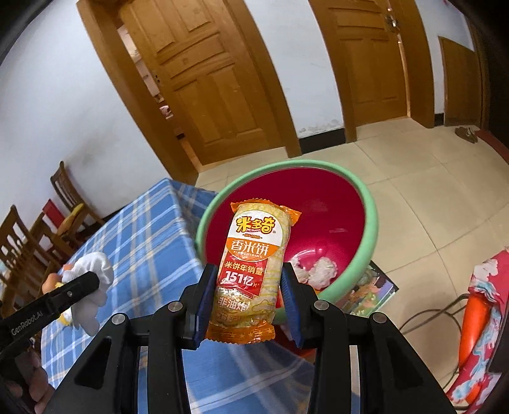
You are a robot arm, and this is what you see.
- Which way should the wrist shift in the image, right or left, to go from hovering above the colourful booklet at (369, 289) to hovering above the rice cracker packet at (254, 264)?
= left
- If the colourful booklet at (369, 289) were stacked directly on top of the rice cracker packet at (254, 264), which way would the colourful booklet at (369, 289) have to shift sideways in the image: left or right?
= left
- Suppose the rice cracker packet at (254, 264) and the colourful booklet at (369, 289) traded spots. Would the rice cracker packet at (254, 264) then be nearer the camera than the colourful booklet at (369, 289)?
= no
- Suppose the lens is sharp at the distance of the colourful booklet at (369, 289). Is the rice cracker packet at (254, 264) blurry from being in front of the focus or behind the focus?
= in front of the focus
